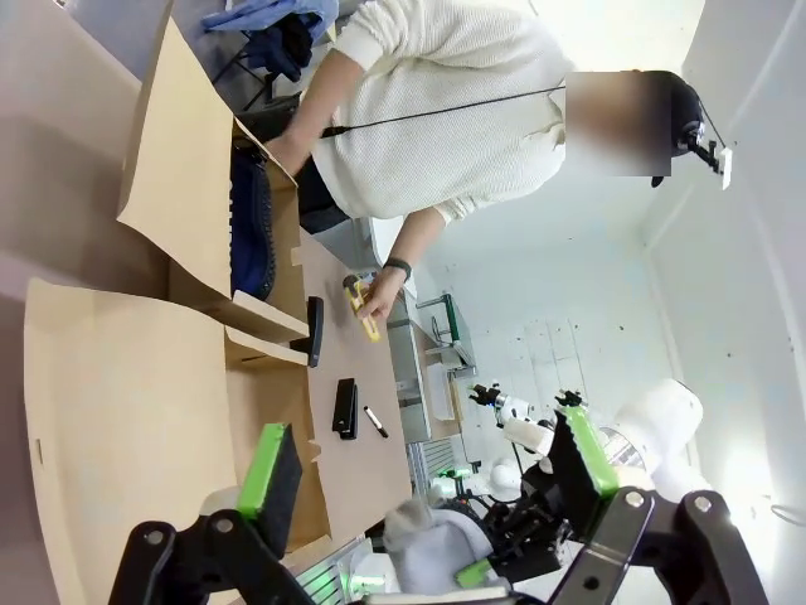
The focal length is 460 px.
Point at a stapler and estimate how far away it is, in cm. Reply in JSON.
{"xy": [344, 409], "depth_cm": 84.1}
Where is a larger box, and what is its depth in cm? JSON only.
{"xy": [131, 417], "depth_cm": 27.4}
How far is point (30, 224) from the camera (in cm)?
28.0
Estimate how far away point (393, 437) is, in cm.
115.3
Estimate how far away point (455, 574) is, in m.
0.405
